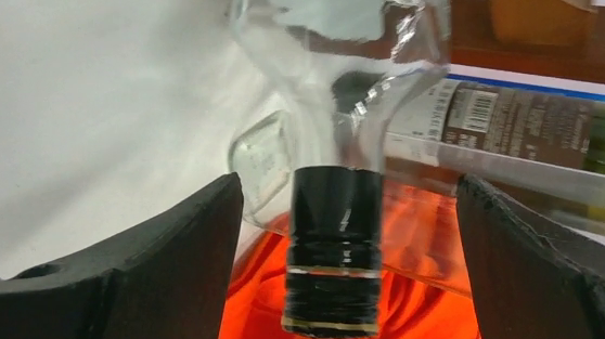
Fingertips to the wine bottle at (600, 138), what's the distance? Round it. about 7in
